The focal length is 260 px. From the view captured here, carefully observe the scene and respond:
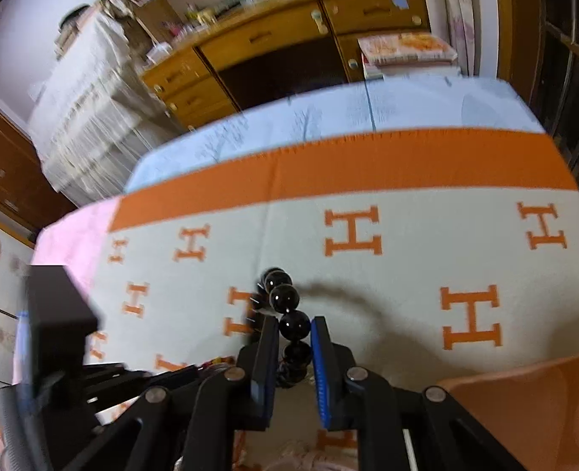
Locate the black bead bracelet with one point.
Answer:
(293,325)

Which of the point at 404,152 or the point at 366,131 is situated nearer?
the point at 404,152

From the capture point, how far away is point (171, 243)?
0.956 ft

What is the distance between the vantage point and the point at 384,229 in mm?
197

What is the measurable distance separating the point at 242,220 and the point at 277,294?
14.1 centimetres

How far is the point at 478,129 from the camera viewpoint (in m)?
0.20

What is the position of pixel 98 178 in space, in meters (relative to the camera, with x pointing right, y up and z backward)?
(-1.284, 0.412, -1.377)

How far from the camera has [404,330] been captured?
0.16m

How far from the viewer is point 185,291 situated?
24.7 cm

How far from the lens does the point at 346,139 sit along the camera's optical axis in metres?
0.26

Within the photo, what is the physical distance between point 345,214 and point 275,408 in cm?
16.7

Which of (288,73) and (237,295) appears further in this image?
(288,73)

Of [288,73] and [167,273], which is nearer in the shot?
[167,273]

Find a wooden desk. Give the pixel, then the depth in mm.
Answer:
[293, 49], 801 mm

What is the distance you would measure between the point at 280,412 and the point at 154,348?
15.6 centimetres

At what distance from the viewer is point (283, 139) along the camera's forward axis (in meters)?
0.30

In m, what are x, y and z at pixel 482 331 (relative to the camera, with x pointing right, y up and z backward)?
(0.132, -0.062, -0.132)

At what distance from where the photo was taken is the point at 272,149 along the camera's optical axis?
29.6cm

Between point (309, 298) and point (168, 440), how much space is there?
0.15 meters
